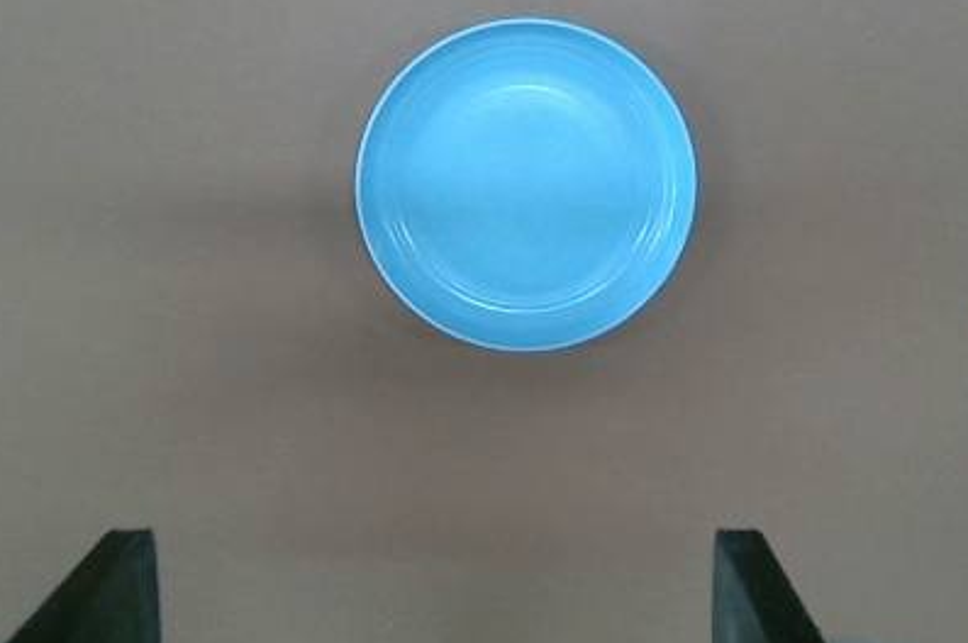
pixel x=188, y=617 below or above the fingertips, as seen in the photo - below
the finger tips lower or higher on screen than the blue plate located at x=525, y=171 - lower
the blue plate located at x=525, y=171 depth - 22.2 in
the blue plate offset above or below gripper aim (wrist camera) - up 1.6 in
